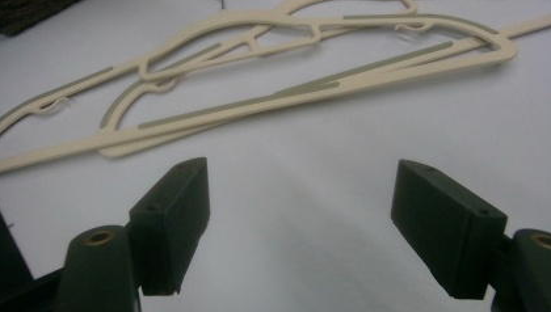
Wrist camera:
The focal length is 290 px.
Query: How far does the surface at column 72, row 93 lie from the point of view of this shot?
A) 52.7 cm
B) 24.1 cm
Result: B)
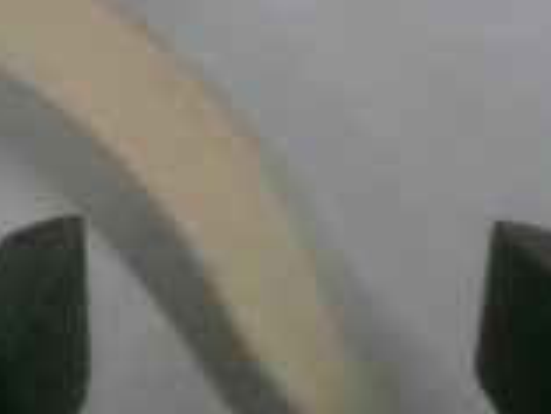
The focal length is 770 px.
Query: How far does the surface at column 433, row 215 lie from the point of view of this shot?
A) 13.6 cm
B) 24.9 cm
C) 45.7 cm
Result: A)
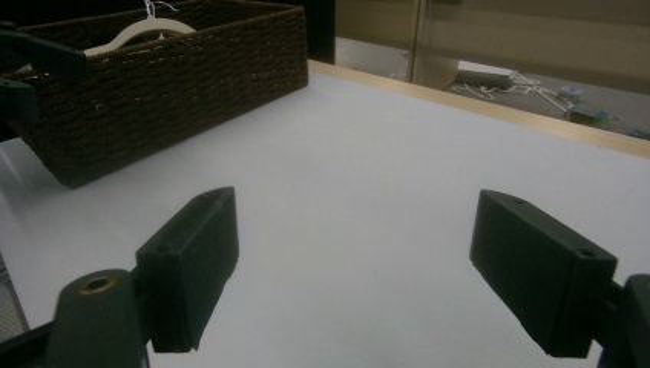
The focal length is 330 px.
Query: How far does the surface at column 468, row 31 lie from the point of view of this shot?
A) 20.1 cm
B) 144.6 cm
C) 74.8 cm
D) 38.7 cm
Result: B)
